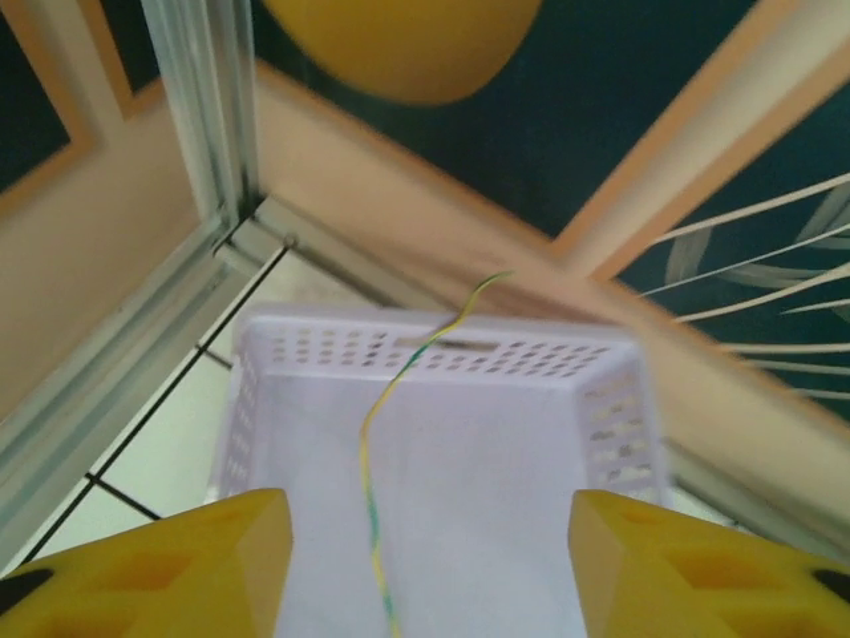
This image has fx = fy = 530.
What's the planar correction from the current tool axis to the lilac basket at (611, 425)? 12.5 cm right, 14.9 cm down
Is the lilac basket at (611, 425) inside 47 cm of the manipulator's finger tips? yes
